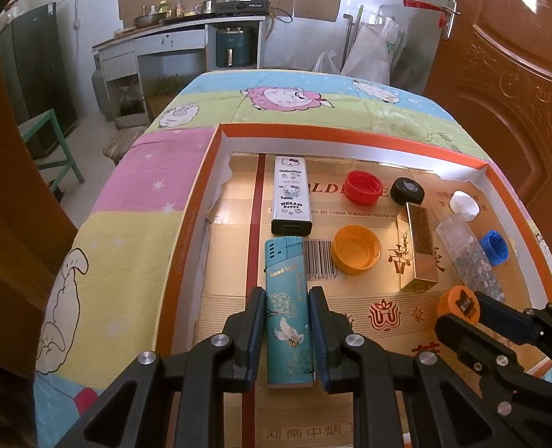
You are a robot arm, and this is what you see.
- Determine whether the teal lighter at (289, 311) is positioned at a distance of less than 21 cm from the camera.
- yep
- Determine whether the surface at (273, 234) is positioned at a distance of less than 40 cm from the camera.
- yep
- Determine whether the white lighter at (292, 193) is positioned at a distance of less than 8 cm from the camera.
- nope
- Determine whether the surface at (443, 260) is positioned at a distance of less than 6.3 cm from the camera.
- nope
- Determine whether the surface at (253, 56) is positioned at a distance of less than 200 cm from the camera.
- yep
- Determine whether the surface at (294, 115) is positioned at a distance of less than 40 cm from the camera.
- yep
